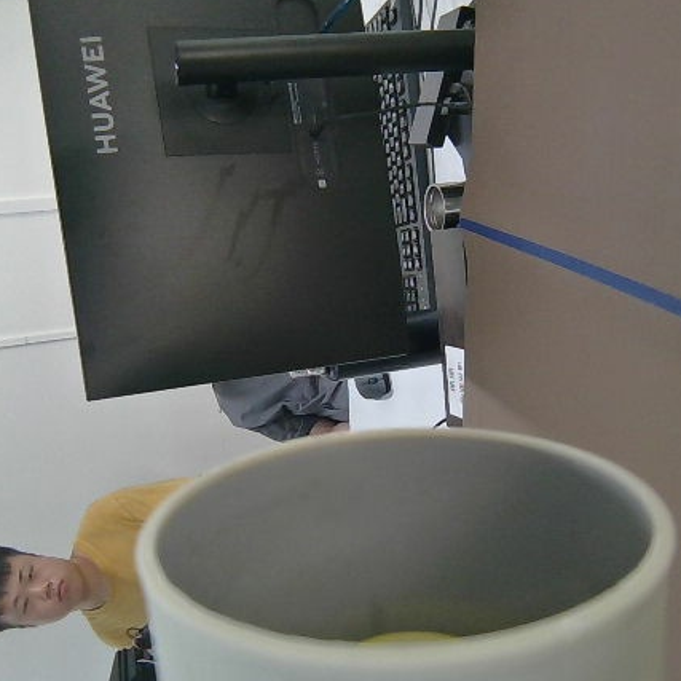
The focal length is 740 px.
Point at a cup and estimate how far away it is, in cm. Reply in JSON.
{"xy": [523, 549], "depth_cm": 14.3}
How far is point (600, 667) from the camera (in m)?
0.088
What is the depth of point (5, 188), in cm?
227.3
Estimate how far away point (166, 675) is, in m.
0.101
